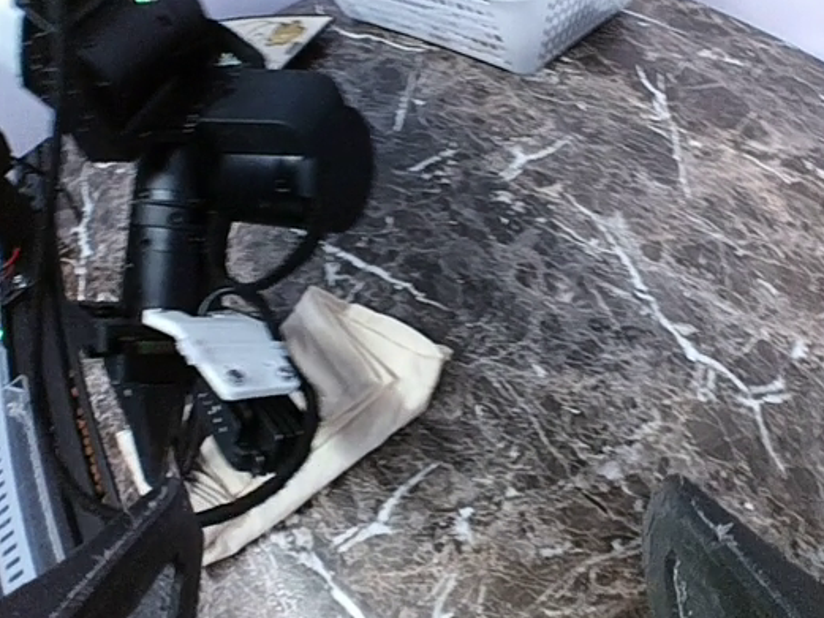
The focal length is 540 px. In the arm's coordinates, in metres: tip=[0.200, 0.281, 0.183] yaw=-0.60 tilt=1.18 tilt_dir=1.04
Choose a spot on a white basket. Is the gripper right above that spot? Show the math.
White basket: pixel (516, 30)
Going straight down, the gripper lands at: (483, 611)
Offset right in the image ≈ 0.063 m
Offset up in the image ≈ 0.380 m
Image right, in the arm's axes = (cos(yaw), sin(yaw)) = (cos(-0.60), sin(-0.60)) = (0.825, -0.565)
Image up, in the arm's axes = (-sin(yaw), cos(yaw)) = (0.565, 0.825)
Move = offset right × image right + offset up × image up = 0.063 × (0.825, -0.565) + 0.380 × (0.565, 0.825) = (0.267, 0.278) m
New position = tip + move = (0.200, 0.281) + (0.267, 0.278) = (0.467, 0.559) m
Distance to move = √(0.267² + 0.278²) = 0.385 m
Lined up (within 0.02 m)? 0.385 ≥ 0.02, so no
